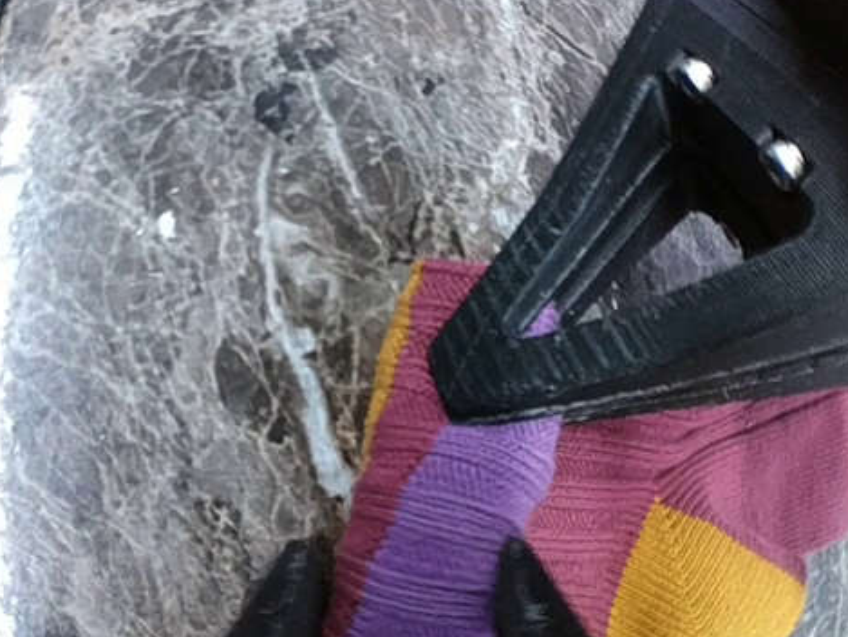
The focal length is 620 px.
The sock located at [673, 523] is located 6.1 cm from the end effector's fingertips.
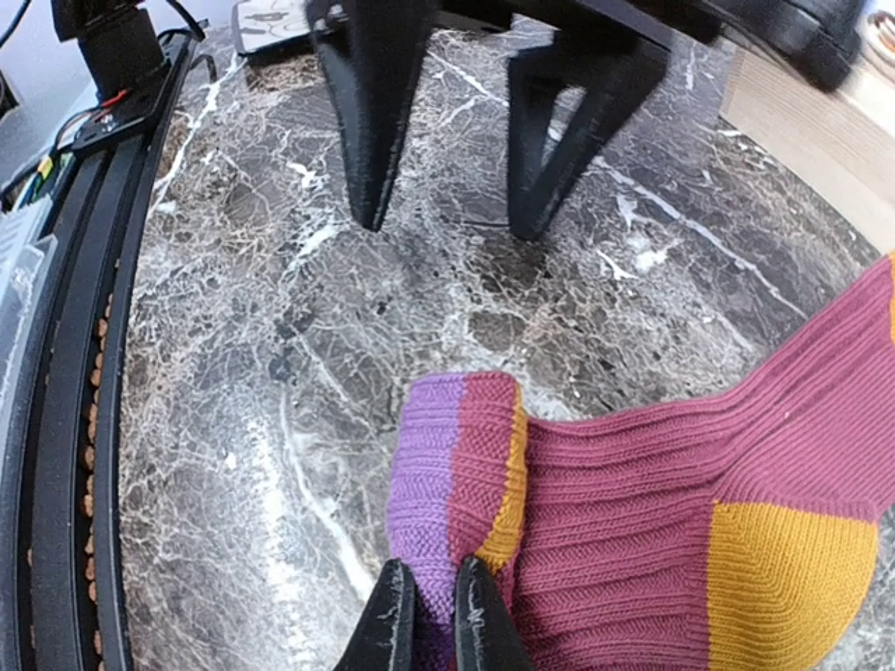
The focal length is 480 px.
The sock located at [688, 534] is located 6.1 cm from the end effector's fingertips.
